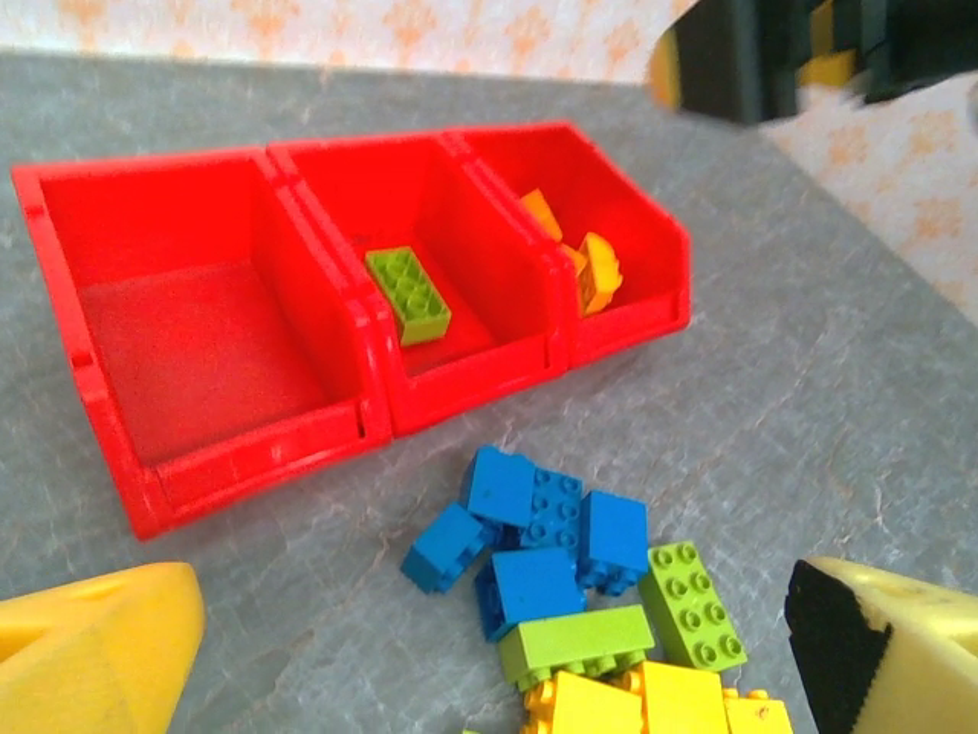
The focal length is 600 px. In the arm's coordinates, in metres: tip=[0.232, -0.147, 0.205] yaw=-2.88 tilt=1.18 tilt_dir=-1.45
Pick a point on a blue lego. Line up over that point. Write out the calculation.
Blue lego: pixel (453, 542)
Going straight down, the gripper lands: below the image
Gap right in the image ≈ 0.035 m
Gap up in the image ≈ 0.085 m
Image right, in the arm's axes = (cos(yaw), sin(yaw)) = (cos(-2.88), sin(-2.88)) = (-0.966, -0.259)
Image up, in the arm's axes = (-sin(yaw), cos(yaw)) = (0.259, -0.966)
Move = gap right · image right + gap up · image up = 0.035 · (-0.966, -0.259) + 0.085 · (0.259, -0.966) = (-0.012, -0.091) m
Target = tip + move = (0.232, -0.147) + (-0.012, -0.091) = (0.220, -0.238) m
Distance to move = √((-0.012)² + (-0.091)²) = 0.092 m
Lined up already (within 0.02 m)? 0.092 ≥ 0.02, so no
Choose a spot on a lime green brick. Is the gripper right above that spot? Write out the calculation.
Lime green brick: pixel (605, 641)
Going straight down, the gripper lands: below the image
Gap right in the image ≈ 0.107 m
Gap up in the image ≈ 0.047 m
Image right, in the arm's axes = (cos(yaw), sin(yaw)) = (cos(-2.88), sin(-2.88)) = (-0.966, -0.259)
Image up, in the arm's axes = (-sin(yaw), cos(yaw)) = (0.259, -0.966)
Move = gap right · image right + gap up · image up = 0.107 · (-0.966, -0.259) + 0.047 · (0.259, -0.966) = (-0.091, -0.073) m
Target = tip + move = (0.232, -0.147) + (-0.091, -0.073) = (0.141, -0.220) m
Distance to move = √((-0.091)² + (-0.073)²) = 0.117 m
Lined up (within 0.02 m)? 0.117 ≥ 0.02, so no
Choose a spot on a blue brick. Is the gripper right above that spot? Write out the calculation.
Blue brick: pixel (524, 584)
Going straight down, the gripper lands: below the image
Gap right in the image ≈ 0.069 m
Gap up in the image ≈ 0.068 m
Image right, in the arm's axes = (cos(yaw), sin(yaw)) = (cos(-2.88), sin(-2.88)) = (-0.966, -0.259)
Image up, in the arm's axes = (-sin(yaw), cos(yaw)) = (0.259, -0.966)
Move = gap right · image right + gap up · image up = 0.069 · (-0.966, -0.259) + 0.068 · (0.259, -0.966) = (-0.049, -0.084) m
Target = tip + move = (0.232, -0.147) + (-0.049, -0.084) = (0.183, -0.231) m
Distance to move = √((-0.049)² + (-0.084)²) = 0.097 m
Lined up (within 0.02 m)? 0.097 ≥ 0.02, so no
